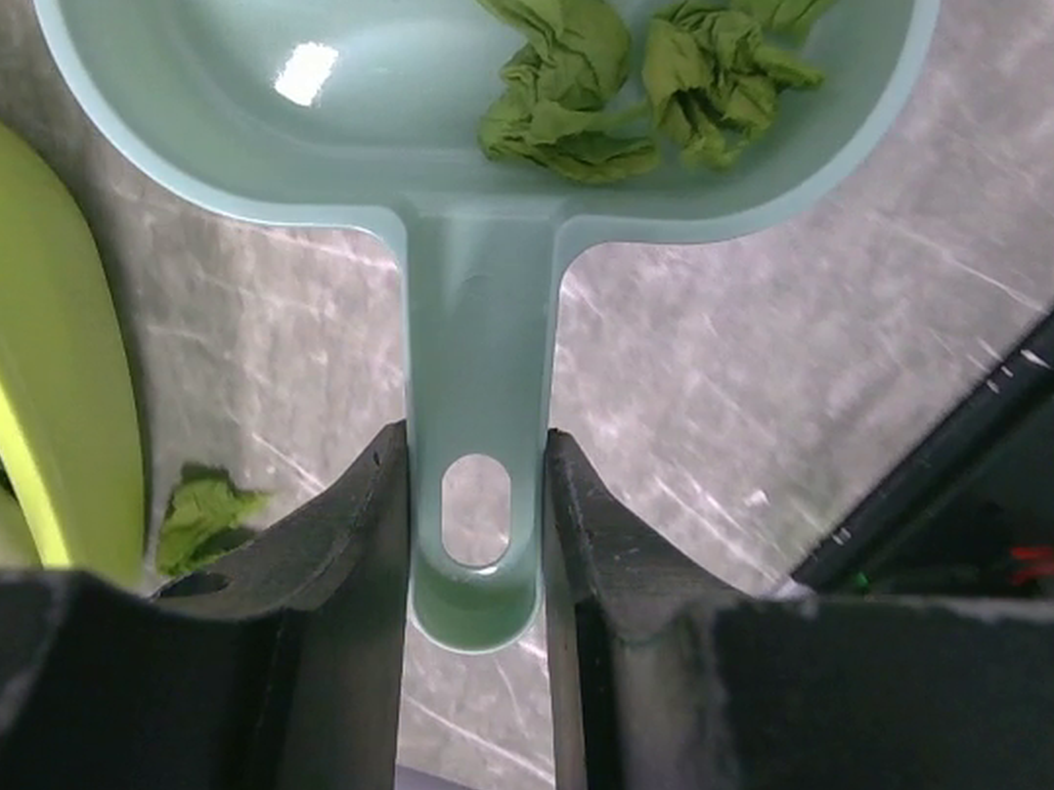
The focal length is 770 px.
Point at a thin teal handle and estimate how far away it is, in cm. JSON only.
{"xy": [483, 272], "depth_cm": 12.6}
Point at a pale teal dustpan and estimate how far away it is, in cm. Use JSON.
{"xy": [266, 40], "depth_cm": 14.2}
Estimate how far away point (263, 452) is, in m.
0.285
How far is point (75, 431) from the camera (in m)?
0.207
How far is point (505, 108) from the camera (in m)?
0.132
